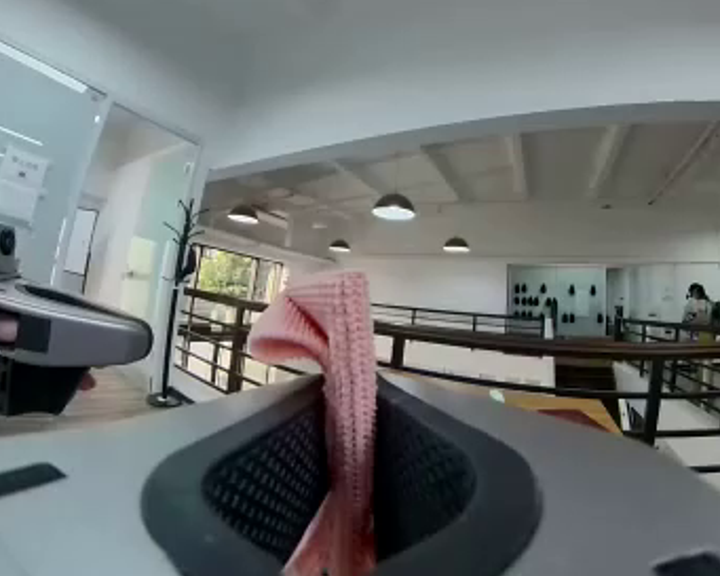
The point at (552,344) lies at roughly 1.37 m from the camera.
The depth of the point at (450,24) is 1.66 m.
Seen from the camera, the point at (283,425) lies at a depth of 0.08 m.
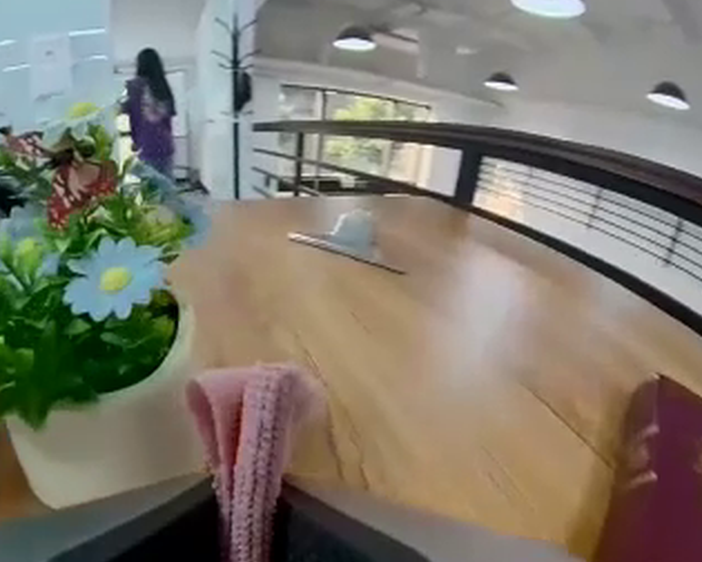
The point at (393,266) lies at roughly 0.45 m from the camera.
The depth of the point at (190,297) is 0.31 m.
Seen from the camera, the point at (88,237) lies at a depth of 0.09 m.
